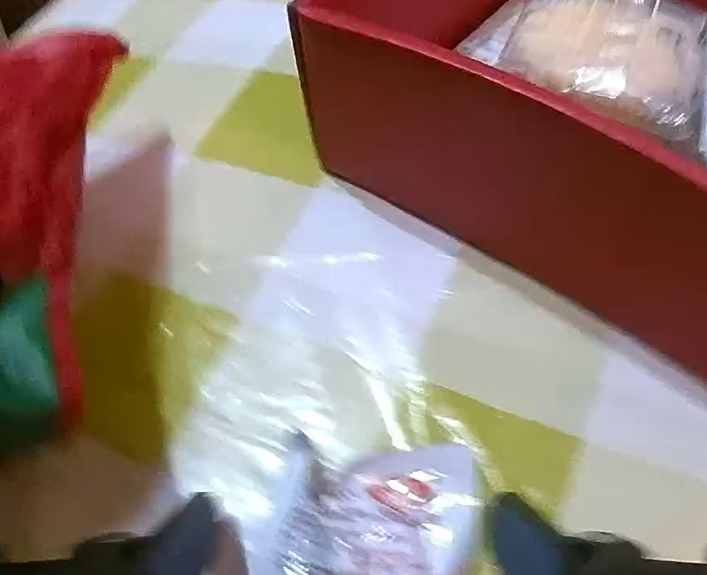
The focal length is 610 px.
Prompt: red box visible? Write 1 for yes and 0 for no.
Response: 1

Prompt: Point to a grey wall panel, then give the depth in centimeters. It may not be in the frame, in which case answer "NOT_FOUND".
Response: NOT_FOUND

